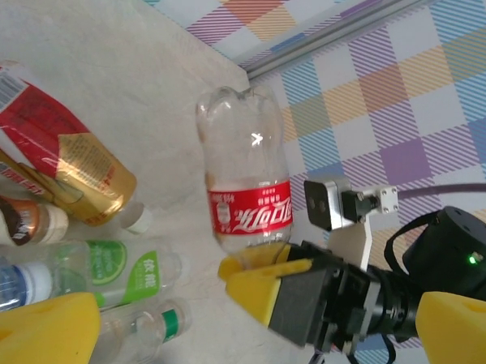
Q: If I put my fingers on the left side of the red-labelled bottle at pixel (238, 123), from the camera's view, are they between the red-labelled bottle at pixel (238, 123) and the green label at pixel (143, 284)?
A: Yes
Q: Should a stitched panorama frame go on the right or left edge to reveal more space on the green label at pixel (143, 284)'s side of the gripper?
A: Left
